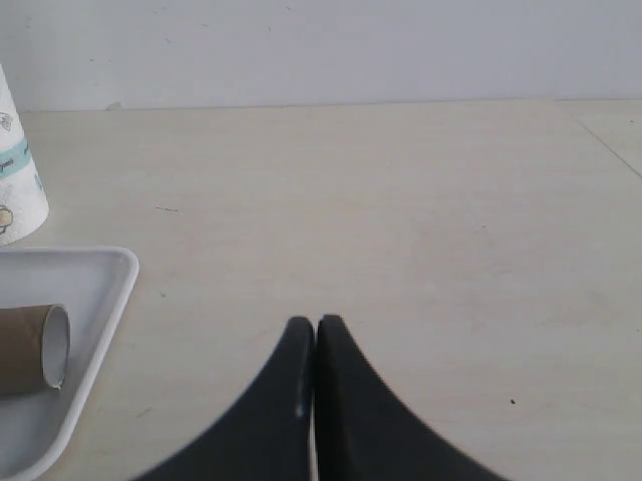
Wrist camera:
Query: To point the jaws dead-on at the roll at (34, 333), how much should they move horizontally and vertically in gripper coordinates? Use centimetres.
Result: 15.2 cm to the left; 8.0 cm down
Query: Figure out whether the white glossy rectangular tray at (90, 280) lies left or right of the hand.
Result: left
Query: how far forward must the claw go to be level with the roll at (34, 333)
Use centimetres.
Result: 13.1 cm
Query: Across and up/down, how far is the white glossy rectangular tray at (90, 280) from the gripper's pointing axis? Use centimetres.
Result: 16.9 cm to the left; 10.2 cm down
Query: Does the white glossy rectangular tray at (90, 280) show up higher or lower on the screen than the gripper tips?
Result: higher
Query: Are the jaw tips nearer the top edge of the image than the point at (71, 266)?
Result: no
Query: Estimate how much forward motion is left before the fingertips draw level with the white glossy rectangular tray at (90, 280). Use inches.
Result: 9.3 in
